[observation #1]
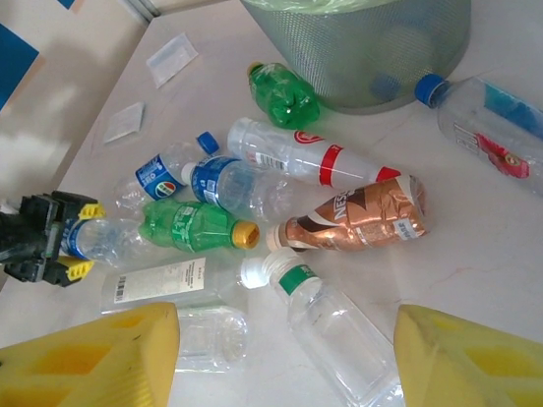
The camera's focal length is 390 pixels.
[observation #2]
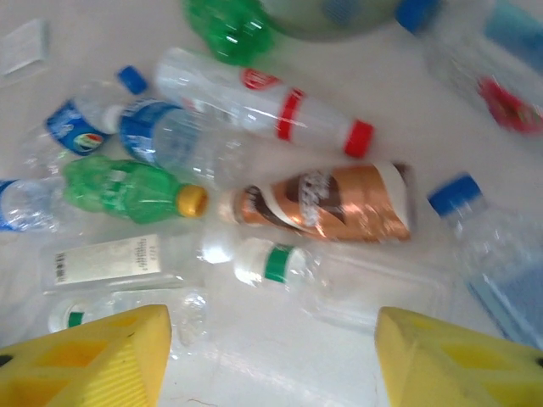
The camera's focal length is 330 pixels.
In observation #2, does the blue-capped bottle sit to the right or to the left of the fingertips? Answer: left
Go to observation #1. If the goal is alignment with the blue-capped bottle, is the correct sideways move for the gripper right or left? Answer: right
